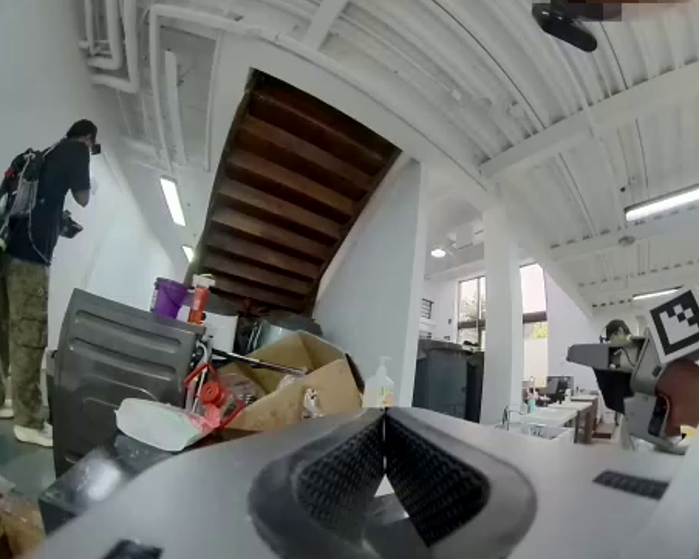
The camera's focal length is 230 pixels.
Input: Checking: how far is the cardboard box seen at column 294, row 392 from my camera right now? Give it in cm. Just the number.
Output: 74.1
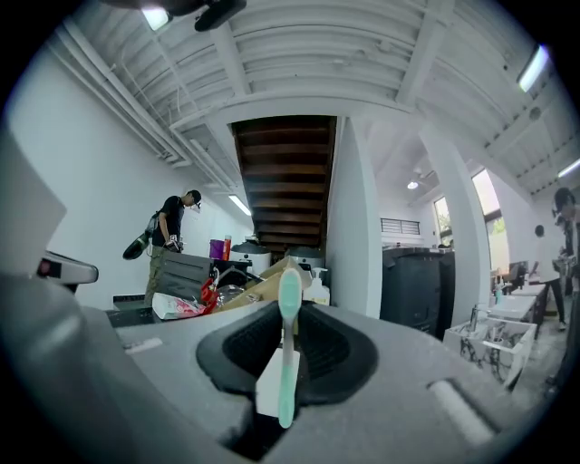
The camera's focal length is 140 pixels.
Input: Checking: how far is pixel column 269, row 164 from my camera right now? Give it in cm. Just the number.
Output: 192.1
